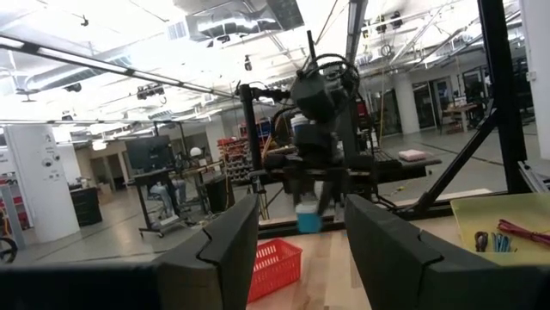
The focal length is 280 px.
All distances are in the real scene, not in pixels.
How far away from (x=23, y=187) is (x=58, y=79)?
1.49 metres

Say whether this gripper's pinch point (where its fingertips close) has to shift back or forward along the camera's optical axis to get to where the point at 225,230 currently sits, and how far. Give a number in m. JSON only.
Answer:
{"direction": "back", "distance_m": 0.036}

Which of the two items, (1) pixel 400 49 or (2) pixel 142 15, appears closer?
(2) pixel 142 15

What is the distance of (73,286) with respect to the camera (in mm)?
35

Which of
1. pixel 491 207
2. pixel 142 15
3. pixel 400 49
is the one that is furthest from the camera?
pixel 400 49

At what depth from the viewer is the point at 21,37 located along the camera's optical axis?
2.88 meters

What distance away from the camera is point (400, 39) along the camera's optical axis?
13.828 feet

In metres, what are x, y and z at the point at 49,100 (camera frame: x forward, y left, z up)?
(4.099, 3.398, 0.854)

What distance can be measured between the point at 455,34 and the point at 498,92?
180.19 inches

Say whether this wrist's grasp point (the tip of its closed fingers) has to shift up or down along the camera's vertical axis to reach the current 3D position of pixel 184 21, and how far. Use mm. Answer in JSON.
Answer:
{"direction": "up", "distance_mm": 1629}

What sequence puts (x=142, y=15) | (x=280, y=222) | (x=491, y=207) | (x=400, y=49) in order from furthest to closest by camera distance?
(x=400, y=49), (x=142, y=15), (x=280, y=222), (x=491, y=207)

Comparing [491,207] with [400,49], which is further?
[400,49]

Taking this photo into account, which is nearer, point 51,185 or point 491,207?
point 491,207

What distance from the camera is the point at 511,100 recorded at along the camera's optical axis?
592 millimetres

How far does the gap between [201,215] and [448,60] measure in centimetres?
430.8

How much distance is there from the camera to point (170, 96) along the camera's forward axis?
4580 millimetres

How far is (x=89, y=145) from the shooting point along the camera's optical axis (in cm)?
463.6

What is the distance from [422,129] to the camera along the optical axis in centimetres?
437.6

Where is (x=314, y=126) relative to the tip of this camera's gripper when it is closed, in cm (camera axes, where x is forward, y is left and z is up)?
(30.9, -4.5, 6.6)

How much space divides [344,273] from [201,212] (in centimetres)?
337.8

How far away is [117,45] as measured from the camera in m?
3.48

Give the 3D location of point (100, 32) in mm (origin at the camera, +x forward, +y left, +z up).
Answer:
(3185, 2042, 1449)

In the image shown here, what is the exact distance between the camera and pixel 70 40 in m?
3.17

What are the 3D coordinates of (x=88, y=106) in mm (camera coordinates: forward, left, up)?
(4428, 3028, 824)

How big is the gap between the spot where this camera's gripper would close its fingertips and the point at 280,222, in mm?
759

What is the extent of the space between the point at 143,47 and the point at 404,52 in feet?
12.28

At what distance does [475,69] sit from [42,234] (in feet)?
21.96
